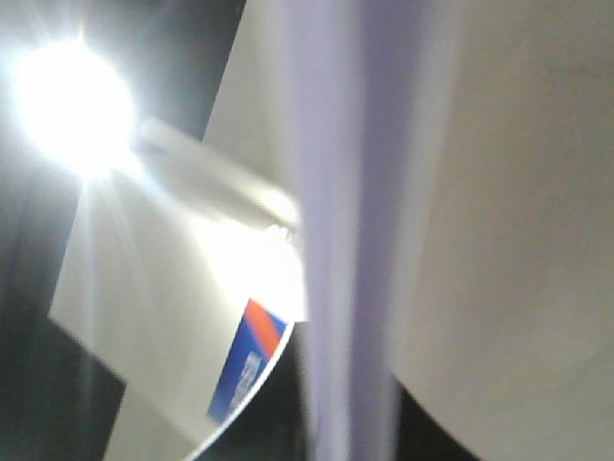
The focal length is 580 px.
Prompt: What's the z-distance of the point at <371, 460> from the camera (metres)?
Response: Roughly 0.071 m.

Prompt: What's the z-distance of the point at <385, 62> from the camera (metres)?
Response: Roughly 0.163 m.

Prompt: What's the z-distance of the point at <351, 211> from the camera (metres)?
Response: Roughly 0.126 m.

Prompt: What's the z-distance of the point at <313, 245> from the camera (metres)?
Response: Roughly 0.080 m.

